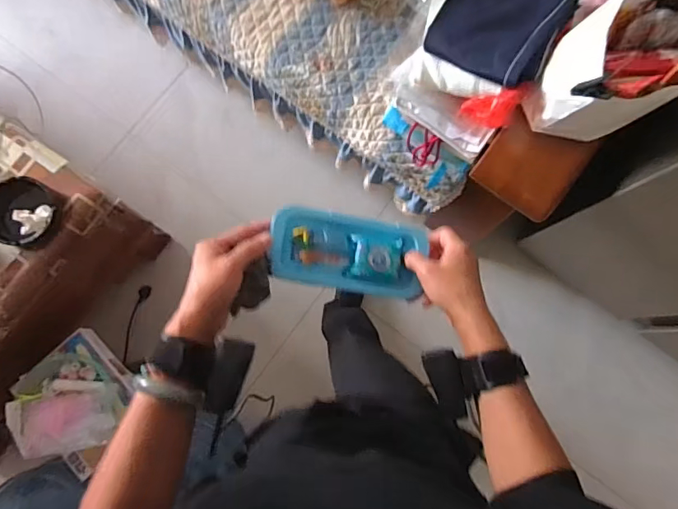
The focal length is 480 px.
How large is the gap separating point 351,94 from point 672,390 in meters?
1.264

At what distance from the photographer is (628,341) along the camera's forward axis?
1.422 m

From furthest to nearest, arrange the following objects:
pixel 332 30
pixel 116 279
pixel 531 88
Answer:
pixel 116 279, pixel 332 30, pixel 531 88

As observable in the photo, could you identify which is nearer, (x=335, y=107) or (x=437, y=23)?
(x=437, y=23)

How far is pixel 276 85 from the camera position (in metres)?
1.252

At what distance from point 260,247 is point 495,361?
10.28 inches

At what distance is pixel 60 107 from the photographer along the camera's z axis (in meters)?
1.551

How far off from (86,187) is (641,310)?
1.502 meters

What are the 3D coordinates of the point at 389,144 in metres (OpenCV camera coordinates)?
(0.122, -0.264, 1.141)

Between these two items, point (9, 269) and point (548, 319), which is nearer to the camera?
point (9, 269)

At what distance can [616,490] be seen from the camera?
4.653 feet

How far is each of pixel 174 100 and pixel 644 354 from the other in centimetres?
166.6

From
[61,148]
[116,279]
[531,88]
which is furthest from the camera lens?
[61,148]

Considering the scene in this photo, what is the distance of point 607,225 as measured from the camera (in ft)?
4.325

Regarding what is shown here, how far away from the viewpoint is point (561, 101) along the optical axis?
82.4 centimetres

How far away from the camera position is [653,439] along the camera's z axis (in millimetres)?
1410

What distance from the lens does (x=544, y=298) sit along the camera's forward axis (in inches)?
58.58

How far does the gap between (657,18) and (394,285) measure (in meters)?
0.673

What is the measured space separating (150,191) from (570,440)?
1517 millimetres

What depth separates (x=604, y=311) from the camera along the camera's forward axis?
1.441 meters

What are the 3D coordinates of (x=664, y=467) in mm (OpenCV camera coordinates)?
(971, 634, 1400)

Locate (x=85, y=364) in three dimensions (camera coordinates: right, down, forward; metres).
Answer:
(-0.560, 0.243, 1.061)

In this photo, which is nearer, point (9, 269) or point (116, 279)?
point (9, 269)
